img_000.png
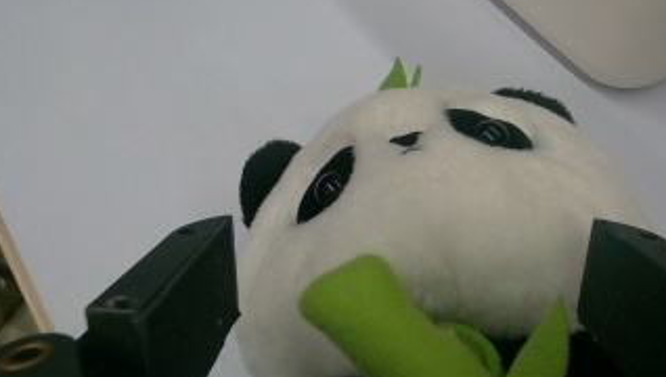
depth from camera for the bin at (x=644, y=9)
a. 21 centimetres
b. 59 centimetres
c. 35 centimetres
a
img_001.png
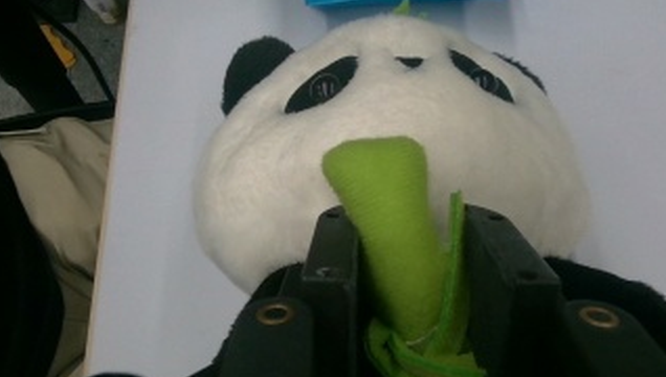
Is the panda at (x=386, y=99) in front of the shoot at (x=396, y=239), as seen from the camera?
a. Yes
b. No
b
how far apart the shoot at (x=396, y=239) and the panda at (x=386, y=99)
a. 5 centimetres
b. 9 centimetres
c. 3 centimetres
a
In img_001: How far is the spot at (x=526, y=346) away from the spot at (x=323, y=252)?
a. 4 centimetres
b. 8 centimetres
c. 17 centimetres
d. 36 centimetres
a
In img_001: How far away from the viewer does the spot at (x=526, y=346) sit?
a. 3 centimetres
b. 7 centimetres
b
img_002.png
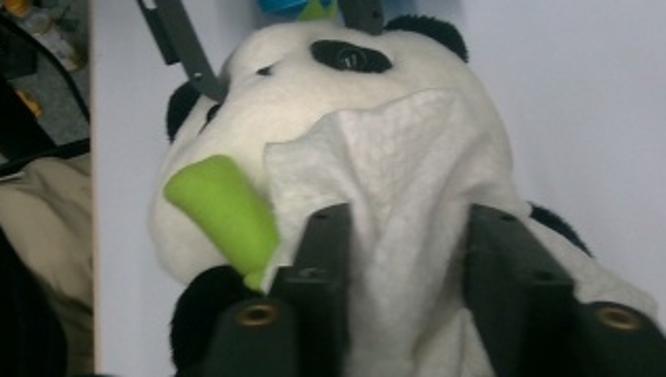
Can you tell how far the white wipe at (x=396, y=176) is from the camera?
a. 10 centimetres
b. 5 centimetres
a
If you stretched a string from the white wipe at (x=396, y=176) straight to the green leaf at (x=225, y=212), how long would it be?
4 centimetres
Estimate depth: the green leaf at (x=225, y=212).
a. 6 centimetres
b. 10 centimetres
b
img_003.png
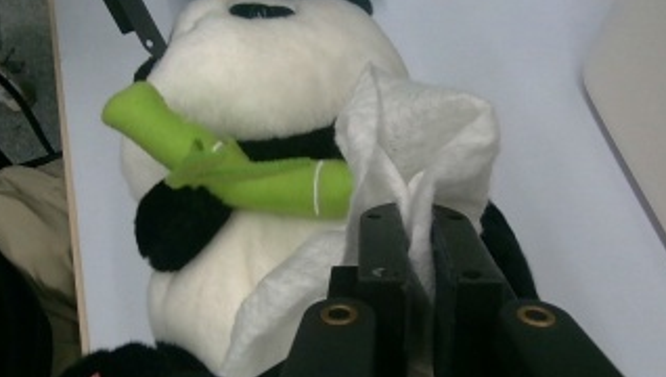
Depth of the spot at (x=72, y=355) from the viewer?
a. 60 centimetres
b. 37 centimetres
b
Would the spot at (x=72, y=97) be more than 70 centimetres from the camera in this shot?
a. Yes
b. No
b
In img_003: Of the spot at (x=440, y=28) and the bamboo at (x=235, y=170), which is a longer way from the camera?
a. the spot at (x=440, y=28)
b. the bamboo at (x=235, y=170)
a
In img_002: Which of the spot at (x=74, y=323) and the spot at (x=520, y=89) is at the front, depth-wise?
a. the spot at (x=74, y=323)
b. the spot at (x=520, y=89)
b
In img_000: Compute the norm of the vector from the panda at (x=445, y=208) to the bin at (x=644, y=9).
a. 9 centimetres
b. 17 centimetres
b
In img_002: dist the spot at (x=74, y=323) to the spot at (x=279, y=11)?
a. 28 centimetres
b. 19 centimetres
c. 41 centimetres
a
